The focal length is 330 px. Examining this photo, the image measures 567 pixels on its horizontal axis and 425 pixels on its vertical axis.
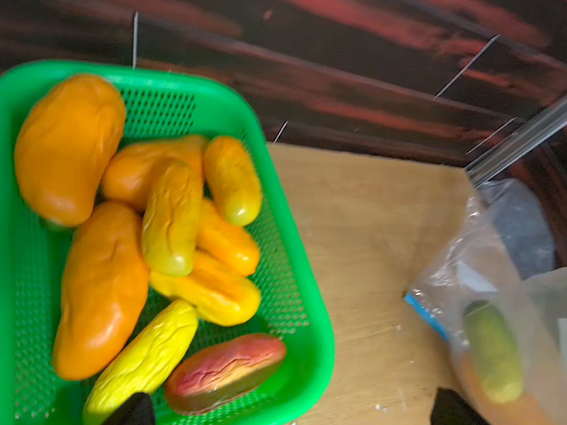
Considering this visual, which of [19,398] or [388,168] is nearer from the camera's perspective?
[19,398]

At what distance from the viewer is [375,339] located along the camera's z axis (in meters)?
0.45

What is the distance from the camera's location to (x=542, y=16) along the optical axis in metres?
0.44

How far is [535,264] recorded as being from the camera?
0.59 metres

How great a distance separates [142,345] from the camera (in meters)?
0.29

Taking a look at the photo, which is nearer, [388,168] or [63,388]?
[63,388]

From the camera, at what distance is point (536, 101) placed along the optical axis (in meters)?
0.59

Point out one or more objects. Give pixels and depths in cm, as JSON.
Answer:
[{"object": "green basket", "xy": [2, 279], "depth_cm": 23.6}]

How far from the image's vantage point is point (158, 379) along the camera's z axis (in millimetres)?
288

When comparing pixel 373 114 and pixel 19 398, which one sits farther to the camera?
pixel 373 114

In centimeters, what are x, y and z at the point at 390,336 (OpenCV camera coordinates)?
(15.3, 16.6, 46.1)

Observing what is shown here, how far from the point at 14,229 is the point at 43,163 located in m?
0.06

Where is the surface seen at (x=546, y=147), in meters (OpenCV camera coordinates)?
(0.508, -0.118, 0.631)

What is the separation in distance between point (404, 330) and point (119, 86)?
1.545 ft

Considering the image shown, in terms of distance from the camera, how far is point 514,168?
0.68m

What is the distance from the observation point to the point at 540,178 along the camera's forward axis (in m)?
0.64

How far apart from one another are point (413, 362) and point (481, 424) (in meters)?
0.43

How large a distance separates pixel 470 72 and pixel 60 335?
0.60 m
